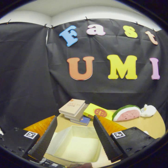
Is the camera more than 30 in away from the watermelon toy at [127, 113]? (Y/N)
N
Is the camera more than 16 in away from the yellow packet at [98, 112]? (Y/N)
Y
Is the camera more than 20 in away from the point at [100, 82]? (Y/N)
Y
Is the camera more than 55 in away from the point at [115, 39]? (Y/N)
N
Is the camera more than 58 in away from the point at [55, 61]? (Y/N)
N
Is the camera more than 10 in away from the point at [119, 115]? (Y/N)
Y
